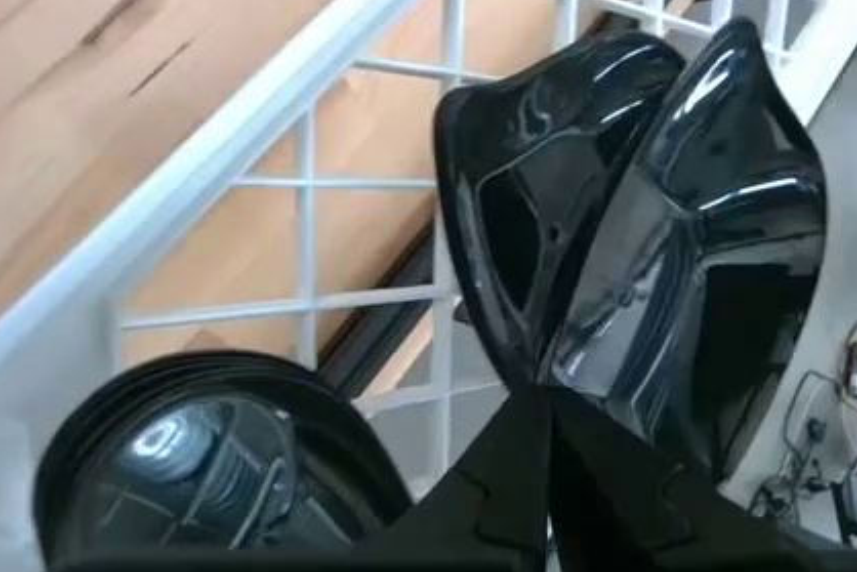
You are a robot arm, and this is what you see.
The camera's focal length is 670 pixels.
### Straight-line distance, gripper fingertips to the plate at pixel column 634, row 234?
(A) 1.6 in
(B) 2.5 in
(C) 1.0 in
(A)

